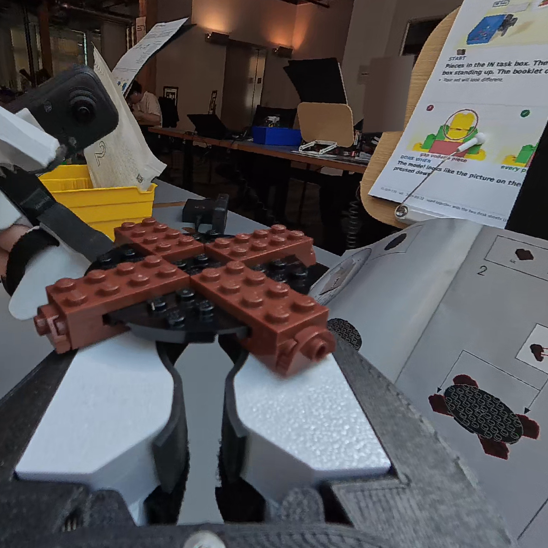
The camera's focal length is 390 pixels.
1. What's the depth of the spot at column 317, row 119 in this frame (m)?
2.247 m
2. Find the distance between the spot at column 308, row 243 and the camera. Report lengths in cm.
12.5 cm
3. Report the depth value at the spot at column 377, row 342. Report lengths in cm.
30.0 cm
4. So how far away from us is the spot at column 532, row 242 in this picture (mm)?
266 mm
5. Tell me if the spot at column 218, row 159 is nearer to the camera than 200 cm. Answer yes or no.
No
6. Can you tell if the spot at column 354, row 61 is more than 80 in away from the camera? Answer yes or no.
Yes
